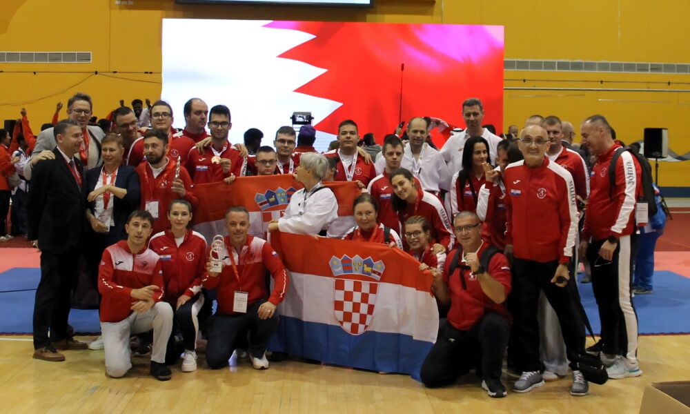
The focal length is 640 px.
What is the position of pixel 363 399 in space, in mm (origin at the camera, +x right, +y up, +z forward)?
(131, -1380, 4594)

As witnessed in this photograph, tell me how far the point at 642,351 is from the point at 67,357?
5.06 m

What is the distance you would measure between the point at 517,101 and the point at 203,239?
13876 mm

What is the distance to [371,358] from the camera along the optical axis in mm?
5219

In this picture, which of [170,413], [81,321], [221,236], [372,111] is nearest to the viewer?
[170,413]

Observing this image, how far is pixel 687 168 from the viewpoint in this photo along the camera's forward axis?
18484 mm

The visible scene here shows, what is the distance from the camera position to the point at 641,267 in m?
8.11

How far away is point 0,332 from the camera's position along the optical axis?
20.2ft

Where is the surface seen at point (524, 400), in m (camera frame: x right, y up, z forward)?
(1.29, -1.39, 4.61)

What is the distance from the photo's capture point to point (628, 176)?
4961 millimetres

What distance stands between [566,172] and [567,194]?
6.6 inches

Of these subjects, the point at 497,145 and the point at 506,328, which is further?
the point at 497,145

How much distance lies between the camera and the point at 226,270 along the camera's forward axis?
5359 millimetres

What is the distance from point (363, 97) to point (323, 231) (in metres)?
10.4

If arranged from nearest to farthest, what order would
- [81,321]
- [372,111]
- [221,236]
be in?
[221,236] → [81,321] → [372,111]

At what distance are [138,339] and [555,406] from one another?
366cm

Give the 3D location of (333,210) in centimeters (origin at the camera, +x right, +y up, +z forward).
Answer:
(-10, -3, 557)

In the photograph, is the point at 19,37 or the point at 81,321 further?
the point at 19,37

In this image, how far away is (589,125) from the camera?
5.12 m

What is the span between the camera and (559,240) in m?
4.70

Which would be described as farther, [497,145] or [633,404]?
[497,145]

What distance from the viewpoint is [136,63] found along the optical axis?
54.1ft

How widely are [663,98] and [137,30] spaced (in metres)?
14.5
